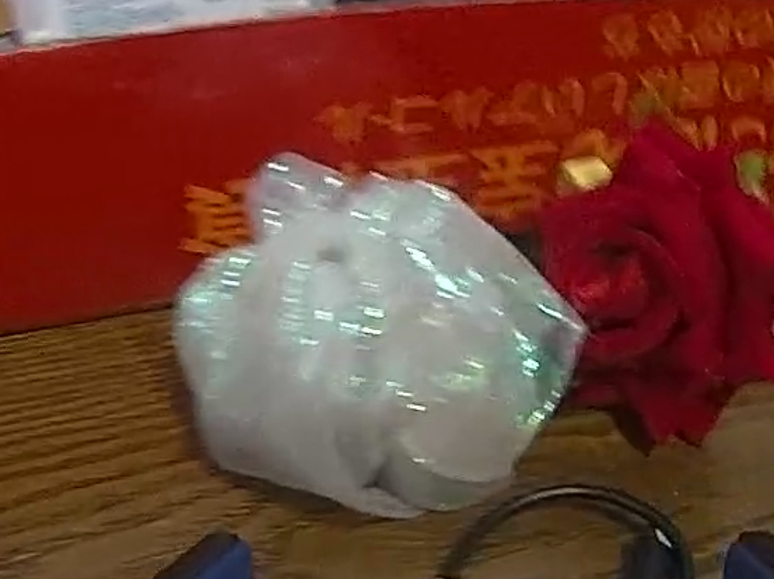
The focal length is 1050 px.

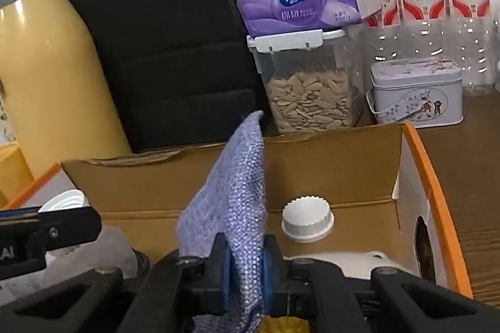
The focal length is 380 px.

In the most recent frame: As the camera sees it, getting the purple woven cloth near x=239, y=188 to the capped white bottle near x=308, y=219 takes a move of 49 mm to the right, 37 mm down and 143 mm forward.
